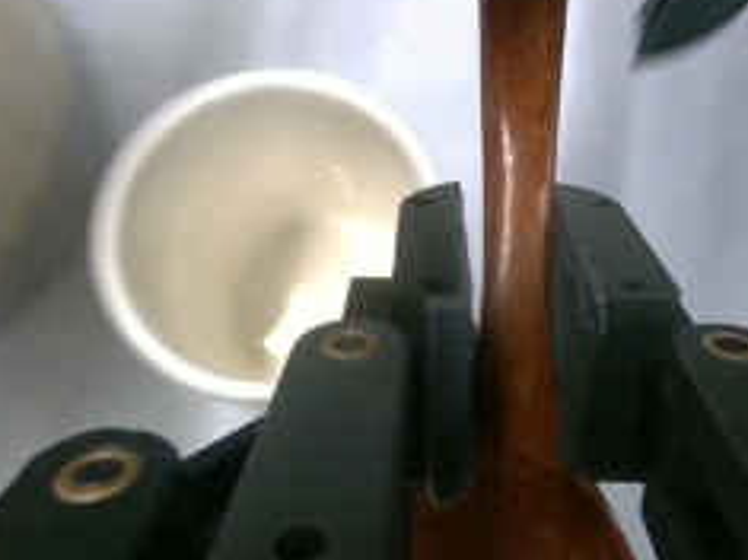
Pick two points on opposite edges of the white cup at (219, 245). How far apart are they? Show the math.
Real size ≈ 6.2 cm
Edges: (127, 340), (367, 94)
Size in the image = sqrt((367 - 127)^2 + (340 - 94)^2) = 344 px
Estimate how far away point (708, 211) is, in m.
0.20
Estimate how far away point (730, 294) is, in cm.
19.2
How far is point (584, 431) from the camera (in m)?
0.09
